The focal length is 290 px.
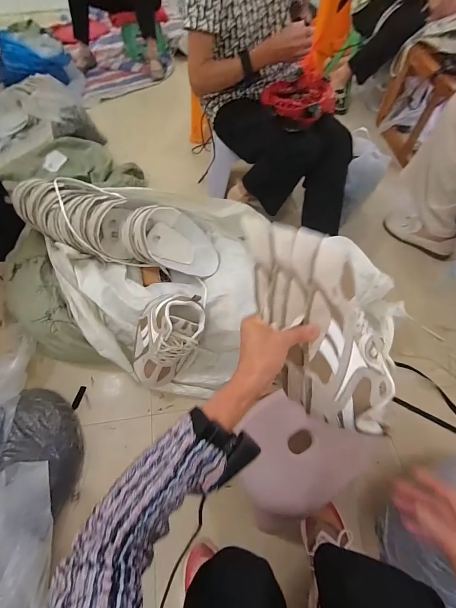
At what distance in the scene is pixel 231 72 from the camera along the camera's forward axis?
0.812 meters

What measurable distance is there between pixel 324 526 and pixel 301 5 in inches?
56.21

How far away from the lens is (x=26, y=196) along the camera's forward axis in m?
0.778

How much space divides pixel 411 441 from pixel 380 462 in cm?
9.3

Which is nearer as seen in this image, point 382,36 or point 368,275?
point 368,275

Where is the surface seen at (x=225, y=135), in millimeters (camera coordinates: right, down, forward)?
(-10, -600, 1029)

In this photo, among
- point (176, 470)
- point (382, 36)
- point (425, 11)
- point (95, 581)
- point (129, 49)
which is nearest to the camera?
point (95, 581)

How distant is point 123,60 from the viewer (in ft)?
6.240

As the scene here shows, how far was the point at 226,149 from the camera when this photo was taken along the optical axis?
1.064 m

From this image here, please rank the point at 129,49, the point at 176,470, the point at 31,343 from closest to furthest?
the point at 176,470 → the point at 31,343 → the point at 129,49

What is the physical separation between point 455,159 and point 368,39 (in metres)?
1.002

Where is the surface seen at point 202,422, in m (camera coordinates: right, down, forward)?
(-0.028, 0.127, 0.314)

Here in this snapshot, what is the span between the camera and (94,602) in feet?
0.693

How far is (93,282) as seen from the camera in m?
0.719

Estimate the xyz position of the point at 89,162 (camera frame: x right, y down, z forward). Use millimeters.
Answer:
(-621, -632, 1273)

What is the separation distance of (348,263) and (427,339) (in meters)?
0.683

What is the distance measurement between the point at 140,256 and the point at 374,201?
0.876 meters

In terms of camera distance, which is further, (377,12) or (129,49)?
(129,49)

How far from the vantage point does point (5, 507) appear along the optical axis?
1.710 feet

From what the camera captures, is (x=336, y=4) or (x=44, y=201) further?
(x=336, y=4)

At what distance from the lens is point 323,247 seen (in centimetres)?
38.7

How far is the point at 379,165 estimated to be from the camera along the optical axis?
0.980 meters

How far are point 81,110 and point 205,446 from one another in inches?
62.41
